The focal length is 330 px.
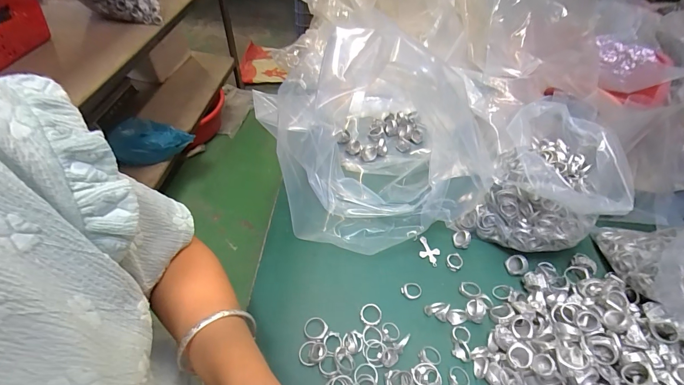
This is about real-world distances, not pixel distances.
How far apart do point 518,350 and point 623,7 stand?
2.660 feet

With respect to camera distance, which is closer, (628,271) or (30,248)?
(30,248)

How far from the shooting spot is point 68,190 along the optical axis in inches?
7.85

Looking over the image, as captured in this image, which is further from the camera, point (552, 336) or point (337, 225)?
point (337, 225)

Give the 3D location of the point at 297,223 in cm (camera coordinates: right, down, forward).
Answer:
(-6.1, 4.3, 45.3)

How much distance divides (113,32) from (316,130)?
1.128m

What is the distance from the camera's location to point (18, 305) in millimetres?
158

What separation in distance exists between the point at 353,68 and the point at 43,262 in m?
0.292

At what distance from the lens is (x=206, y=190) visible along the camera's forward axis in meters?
1.401

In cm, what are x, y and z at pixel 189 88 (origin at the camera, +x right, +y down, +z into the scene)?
(-70.0, -47.5, 150.7)

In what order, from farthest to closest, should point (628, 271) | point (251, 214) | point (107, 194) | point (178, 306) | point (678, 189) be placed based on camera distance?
point (251, 214), point (678, 189), point (628, 271), point (178, 306), point (107, 194)

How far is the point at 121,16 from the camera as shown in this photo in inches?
42.13

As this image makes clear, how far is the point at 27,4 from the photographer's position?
3.068 feet

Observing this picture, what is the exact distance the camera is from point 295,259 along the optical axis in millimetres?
422

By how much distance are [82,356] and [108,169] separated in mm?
113

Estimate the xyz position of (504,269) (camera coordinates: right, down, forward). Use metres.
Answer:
(0.220, 0.105, 0.447)

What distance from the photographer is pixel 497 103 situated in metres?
0.504

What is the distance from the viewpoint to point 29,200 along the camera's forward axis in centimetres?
17.6

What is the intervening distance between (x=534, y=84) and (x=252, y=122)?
1.351 m

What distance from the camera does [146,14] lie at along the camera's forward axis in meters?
1.062

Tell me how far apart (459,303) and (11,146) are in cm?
42.6

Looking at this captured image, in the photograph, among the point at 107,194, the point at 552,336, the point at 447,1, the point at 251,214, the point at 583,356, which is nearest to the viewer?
the point at 107,194

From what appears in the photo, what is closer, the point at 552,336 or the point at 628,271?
the point at 552,336
